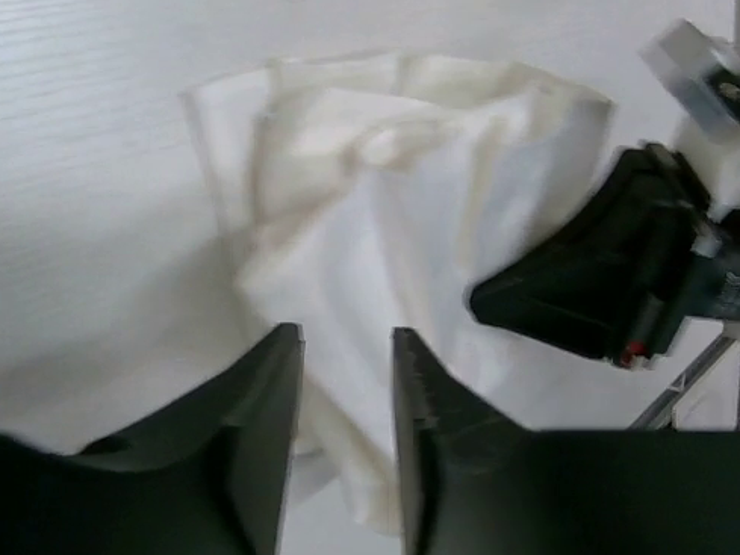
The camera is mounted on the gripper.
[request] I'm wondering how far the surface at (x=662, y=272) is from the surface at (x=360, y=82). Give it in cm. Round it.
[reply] Approximately 17 cm
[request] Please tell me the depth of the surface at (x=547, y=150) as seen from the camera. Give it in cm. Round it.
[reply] Approximately 28 cm
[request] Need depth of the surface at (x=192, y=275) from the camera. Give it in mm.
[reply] Approximately 260 mm
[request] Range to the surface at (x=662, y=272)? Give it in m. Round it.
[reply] Approximately 0.27 m
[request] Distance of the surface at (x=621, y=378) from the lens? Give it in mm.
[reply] Approximately 566 mm
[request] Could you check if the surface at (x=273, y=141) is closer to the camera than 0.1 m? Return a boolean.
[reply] False
